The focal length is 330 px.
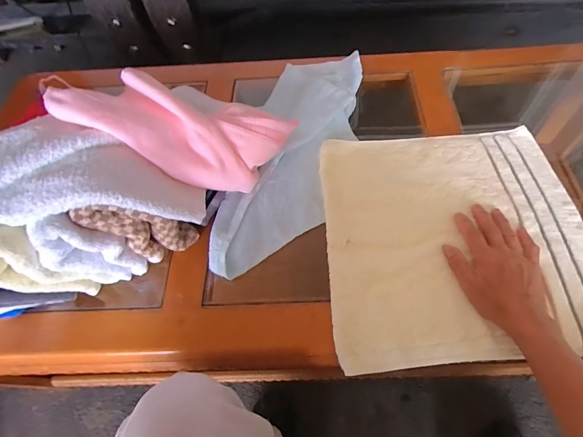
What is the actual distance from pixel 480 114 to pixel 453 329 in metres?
0.95

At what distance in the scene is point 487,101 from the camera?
103.6cm

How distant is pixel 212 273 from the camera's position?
1.475 feet

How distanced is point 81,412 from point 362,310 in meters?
0.71

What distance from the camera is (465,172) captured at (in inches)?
19.06

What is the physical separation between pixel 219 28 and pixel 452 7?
0.85 m

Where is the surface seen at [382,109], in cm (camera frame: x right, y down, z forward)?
(31.8, -38.0, 111.7)

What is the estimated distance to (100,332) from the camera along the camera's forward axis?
0.57 metres

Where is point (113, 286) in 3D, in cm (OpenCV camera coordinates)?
(-24.5, 9.5, 47.7)

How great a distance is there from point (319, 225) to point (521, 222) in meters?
0.28

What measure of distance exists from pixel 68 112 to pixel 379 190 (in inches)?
15.50

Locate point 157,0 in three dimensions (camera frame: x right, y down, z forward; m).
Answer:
(-0.386, -0.634, 0.977)

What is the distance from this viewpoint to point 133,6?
990 mm

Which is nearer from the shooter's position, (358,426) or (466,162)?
(466,162)

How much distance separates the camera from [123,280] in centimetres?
47.6

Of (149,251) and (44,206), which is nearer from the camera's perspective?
(44,206)

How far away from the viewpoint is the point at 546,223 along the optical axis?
1.418 ft

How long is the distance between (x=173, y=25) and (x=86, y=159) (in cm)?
86.9

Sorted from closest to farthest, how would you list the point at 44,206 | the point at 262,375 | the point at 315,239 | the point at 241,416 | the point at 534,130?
1. the point at 44,206
2. the point at 241,416
3. the point at 315,239
4. the point at 262,375
5. the point at 534,130

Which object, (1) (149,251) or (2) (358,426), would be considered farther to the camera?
(2) (358,426)

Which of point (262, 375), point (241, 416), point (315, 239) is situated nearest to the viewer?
point (241, 416)

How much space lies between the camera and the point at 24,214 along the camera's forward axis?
33.8 cm

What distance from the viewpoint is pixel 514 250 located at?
15.56 inches
